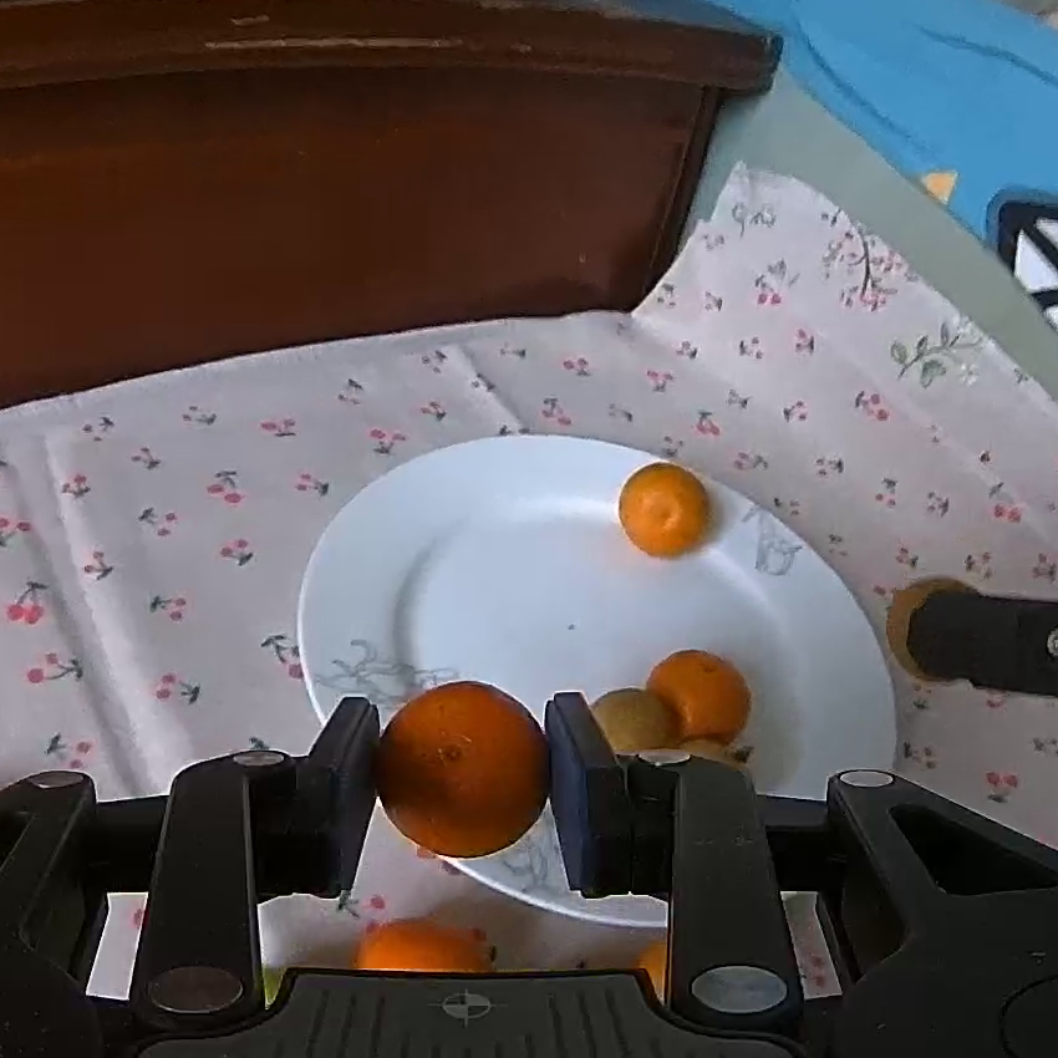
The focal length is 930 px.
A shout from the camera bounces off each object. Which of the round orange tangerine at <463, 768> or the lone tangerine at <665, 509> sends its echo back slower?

the lone tangerine

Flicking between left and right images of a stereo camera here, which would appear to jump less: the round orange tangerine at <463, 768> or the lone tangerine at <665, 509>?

the lone tangerine

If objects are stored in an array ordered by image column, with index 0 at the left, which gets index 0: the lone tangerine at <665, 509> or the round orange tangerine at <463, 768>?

the round orange tangerine

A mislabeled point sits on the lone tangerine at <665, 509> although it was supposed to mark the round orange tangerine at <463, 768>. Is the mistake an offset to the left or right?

right

